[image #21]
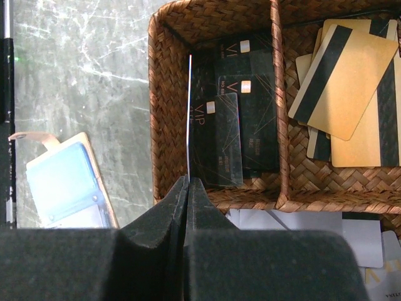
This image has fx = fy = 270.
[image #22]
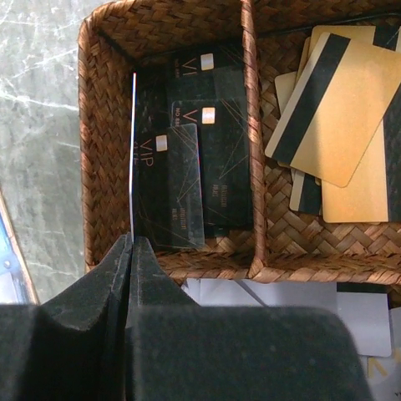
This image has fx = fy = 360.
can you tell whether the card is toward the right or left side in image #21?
right
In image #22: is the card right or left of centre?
right
